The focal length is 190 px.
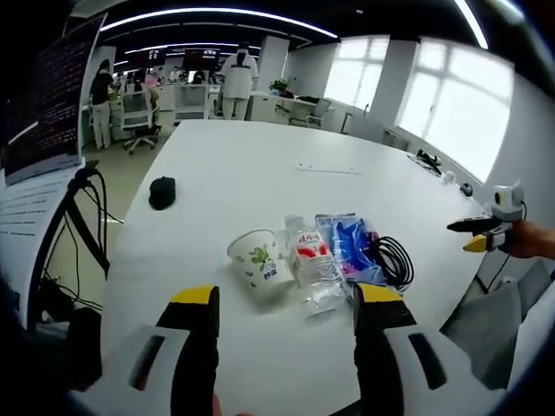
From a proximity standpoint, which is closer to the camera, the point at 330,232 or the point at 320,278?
the point at 320,278

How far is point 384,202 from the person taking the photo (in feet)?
1.740

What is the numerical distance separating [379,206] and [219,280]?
47.3 centimetres

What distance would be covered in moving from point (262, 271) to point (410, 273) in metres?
0.314

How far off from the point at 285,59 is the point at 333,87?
222.1 centimetres

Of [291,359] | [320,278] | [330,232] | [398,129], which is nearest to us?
[291,359]

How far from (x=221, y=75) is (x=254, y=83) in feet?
9.898

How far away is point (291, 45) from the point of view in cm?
459.5

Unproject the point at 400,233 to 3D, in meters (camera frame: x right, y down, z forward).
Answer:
(0.319, 0.068, 0.415)

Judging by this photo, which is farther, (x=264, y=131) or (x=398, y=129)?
(x=398, y=129)

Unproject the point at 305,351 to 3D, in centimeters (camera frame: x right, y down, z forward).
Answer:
(3.2, 18.2, 18.6)

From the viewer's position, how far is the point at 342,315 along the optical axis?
23.3cm

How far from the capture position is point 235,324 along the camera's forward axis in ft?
0.668

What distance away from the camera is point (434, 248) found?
0.385 m

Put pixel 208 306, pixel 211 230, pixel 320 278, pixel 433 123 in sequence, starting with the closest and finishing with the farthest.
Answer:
pixel 208 306 < pixel 320 278 < pixel 211 230 < pixel 433 123

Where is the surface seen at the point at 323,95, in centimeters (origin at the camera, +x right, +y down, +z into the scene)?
(112.0, -282.4, 404.3)

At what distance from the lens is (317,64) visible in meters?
4.028

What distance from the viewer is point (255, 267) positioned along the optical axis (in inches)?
8.74

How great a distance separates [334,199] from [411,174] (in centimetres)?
75.1

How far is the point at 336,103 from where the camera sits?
348.4cm

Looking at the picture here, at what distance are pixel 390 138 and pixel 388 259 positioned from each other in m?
2.379

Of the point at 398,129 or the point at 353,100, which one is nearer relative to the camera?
the point at 398,129

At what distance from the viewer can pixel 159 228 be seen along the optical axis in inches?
11.67
